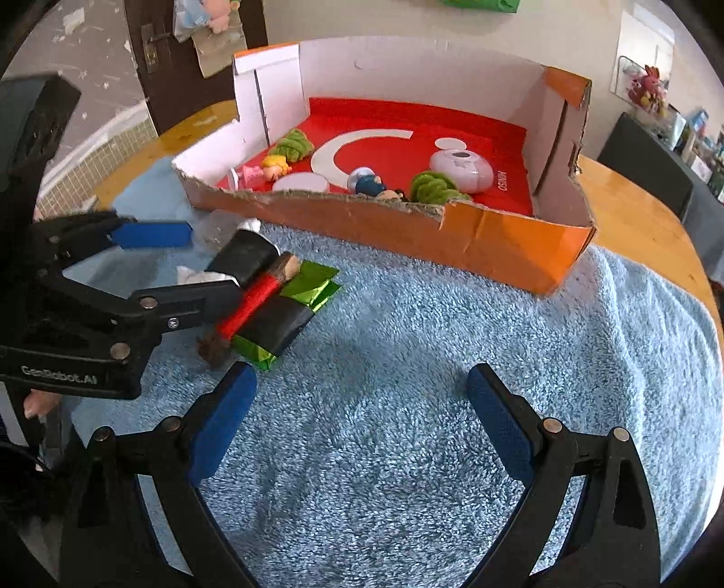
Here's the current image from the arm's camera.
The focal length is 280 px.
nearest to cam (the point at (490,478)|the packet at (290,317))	the point at (490,478)
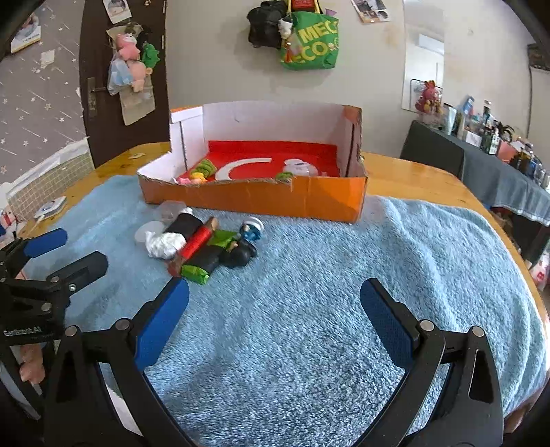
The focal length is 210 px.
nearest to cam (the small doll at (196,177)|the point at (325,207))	the point at (325,207)
